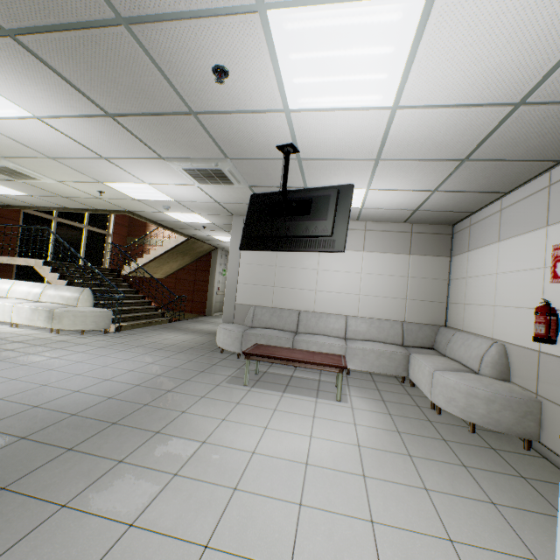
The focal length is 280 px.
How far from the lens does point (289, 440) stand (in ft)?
9.50

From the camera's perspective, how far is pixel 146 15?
1897 millimetres

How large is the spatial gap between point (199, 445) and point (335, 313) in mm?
4399

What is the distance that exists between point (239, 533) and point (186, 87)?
348 centimetres

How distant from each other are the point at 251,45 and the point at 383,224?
505cm

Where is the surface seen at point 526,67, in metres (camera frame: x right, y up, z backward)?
(1.76, 1.52, -2.01)

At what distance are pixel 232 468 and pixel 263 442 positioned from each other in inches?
20.2

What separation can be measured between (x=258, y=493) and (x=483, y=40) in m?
3.52

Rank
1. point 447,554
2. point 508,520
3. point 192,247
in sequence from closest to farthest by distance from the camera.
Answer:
1. point 447,554
2. point 508,520
3. point 192,247

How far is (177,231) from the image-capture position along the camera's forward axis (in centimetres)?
995

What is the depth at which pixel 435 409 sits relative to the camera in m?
4.13

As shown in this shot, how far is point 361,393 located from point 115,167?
5.48m

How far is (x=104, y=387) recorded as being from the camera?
12.5 ft

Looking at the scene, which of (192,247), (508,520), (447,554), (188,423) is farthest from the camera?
(192,247)

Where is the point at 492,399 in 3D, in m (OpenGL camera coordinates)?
(2.51, -1.41, -3.31)

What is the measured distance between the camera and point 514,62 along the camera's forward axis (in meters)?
1.97

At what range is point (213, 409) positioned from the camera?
3455 mm

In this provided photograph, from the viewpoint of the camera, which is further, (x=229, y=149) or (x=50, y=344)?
(x=50, y=344)

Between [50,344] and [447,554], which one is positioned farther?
[50,344]

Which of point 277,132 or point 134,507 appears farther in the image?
point 277,132

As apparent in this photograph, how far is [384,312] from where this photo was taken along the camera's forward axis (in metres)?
6.27

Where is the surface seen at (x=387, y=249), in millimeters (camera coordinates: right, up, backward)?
(2421, 682, -6324)

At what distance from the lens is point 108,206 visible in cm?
740
